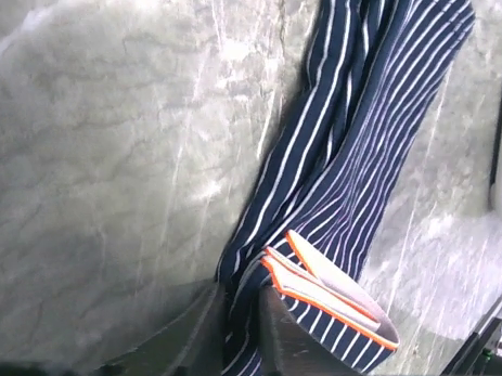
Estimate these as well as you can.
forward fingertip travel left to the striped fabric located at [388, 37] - 9cm
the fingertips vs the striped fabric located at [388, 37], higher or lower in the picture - lower
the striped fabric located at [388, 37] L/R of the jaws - right
